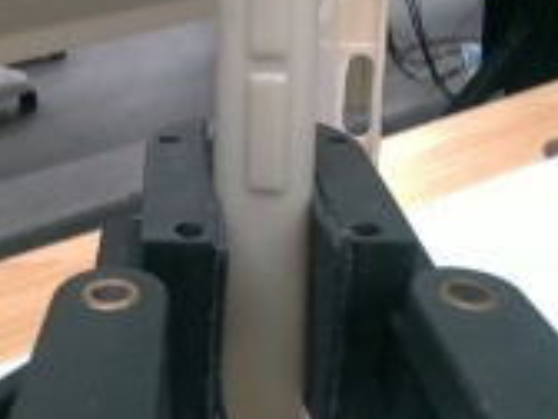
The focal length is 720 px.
Operator: Give the depth of the case at (270, 74) relative to the camera. (Unit: cm)
Robot: 8.2
Operator: Does point (340, 387) sit beyond the 20 cm mark from the camera? True or false?
Robot: false
Operator: Find the distance between the case at (270, 74) and point (14, 1). (Unit: cm)
Robot: 130.6
